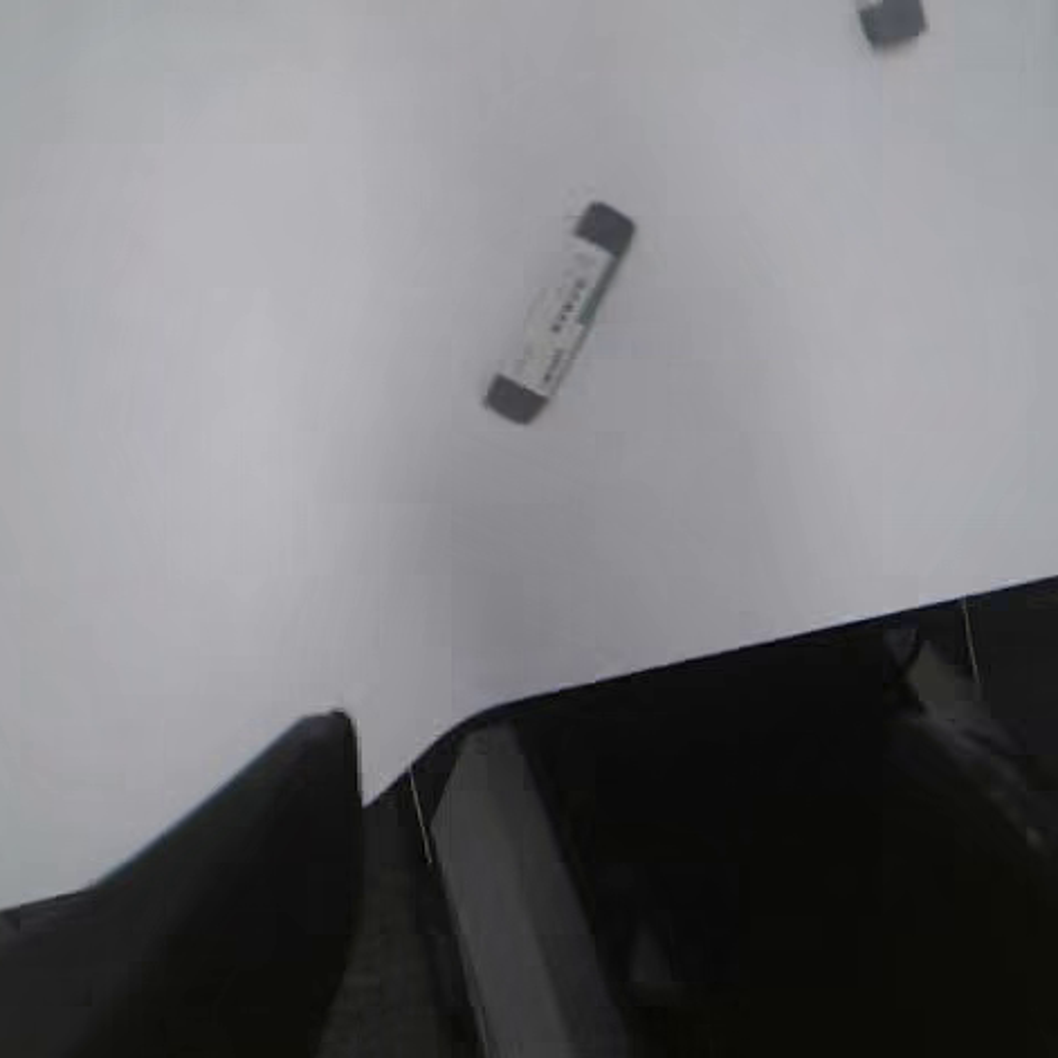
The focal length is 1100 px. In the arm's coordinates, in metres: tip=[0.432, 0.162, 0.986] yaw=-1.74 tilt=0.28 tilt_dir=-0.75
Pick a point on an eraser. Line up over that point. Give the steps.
Eraser: at (567, 304)
Going straight down, the gripper lands at: (499, 521)
Error right in the picture ≈ 0.020 m
Error up in the picture ≈ 0.063 m
Picture right, in the arm's axes = (cos(yaw), sin(yaw)) = (cos(-1.74), sin(-1.74)) = (-0.168, -0.986)
Picture up, in the arm's axes = (-sin(yaw), cos(yaw)) = (0.986, -0.168)
Move = error right × picture right + error up × picture up = 0.020 × (-0.168, -0.986) + 0.063 × (0.986, -0.168) = (0.059, -0.030) m
New position = tip + move = (0.432, 0.162) + (0.059, -0.030) = (0.491, 0.132) m
Length of the move = √(0.059² + (-0.030)²) = 0.066 m
Lined up already (within 0.02 m)? 0.066 ≥ 0.02, so no
